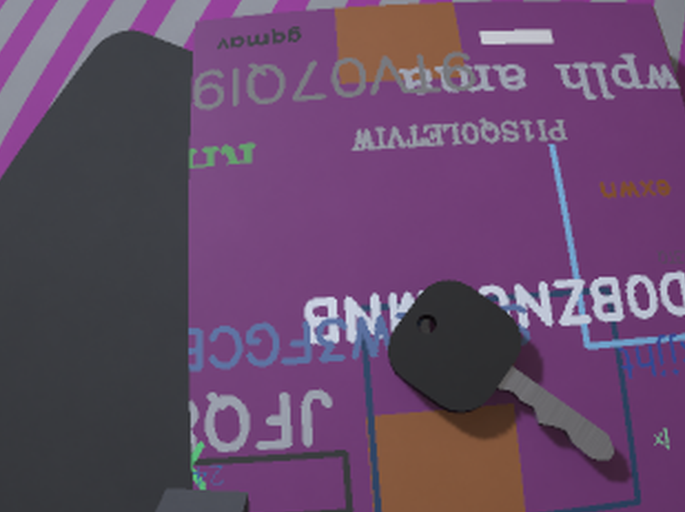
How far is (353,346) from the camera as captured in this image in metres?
0.148

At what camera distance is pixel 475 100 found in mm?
168

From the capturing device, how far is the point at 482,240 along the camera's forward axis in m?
0.156

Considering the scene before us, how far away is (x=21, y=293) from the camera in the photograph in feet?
0.547

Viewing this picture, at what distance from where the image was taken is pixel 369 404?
144 millimetres

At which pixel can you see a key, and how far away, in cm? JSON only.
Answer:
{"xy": [477, 362], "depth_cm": 14.3}
